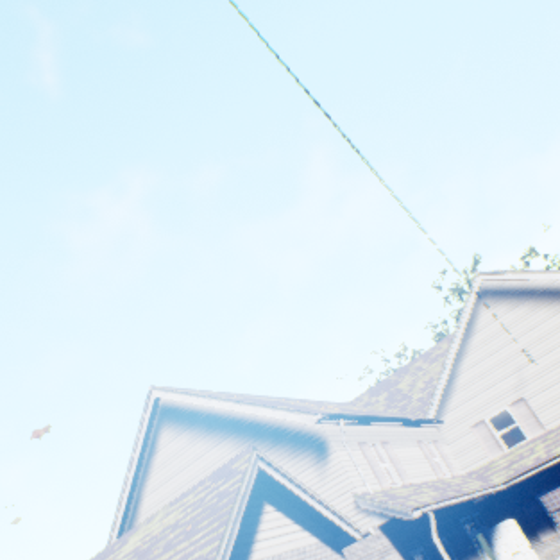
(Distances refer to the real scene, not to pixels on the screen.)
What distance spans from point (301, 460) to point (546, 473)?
11.2 metres

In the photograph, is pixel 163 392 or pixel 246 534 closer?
pixel 246 534

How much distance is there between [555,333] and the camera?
76.4 ft

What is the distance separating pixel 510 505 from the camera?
22.4 meters

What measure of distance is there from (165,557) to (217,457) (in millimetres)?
8098

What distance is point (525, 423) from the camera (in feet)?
75.3

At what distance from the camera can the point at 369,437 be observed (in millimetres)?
18668

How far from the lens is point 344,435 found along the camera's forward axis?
1682 cm

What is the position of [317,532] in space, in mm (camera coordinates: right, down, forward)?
(888, 6014, 12755)

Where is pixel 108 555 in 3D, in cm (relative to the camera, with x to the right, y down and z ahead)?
(-437, 705, 1319)

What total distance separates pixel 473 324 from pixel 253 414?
1155 cm

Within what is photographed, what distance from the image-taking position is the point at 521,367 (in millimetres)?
23598

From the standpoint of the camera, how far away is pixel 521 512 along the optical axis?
22.1 m

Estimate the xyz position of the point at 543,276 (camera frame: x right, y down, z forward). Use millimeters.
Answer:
(10062, 218, 23710)

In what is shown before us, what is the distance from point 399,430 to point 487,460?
4841 mm

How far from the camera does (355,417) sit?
1775 cm

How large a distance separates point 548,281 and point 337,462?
12742mm

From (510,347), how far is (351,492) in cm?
1159

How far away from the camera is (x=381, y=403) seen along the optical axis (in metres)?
29.6
